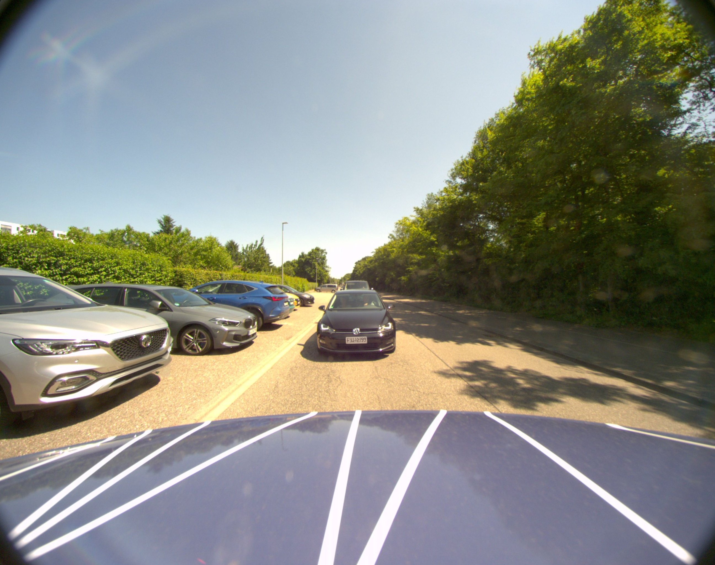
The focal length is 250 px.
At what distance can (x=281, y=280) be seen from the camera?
30.3 metres

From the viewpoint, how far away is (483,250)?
23.3 m

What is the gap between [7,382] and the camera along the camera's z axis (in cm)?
227

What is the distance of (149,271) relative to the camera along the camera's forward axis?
403 inches

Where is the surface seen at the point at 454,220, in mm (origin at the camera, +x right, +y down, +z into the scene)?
(7274, -4973, 19196)

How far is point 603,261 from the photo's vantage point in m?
9.28

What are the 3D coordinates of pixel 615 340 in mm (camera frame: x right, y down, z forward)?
(8069, 1723, 7902)

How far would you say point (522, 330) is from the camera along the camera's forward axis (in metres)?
9.77

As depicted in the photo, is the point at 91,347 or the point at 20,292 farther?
the point at 20,292

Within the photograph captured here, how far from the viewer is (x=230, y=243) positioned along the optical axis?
66934mm

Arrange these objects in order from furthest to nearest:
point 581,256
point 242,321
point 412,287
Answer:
point 412,287, point 581,256, point 242,321

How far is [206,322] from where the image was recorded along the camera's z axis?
17.3 feet

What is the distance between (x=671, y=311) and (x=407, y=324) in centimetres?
837

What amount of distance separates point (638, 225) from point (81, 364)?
1427cm

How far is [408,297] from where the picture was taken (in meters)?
34.0

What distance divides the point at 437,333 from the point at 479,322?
13.4ft

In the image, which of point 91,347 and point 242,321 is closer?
point 91,347

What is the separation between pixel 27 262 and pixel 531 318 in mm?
18733

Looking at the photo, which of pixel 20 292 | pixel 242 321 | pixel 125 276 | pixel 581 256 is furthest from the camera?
pixel 581 256

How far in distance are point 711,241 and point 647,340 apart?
11.5ft

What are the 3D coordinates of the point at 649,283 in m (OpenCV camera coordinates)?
(9.26, -0.05, 8.00)

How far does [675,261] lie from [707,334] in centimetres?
253

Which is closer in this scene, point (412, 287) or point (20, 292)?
point (20, 292)
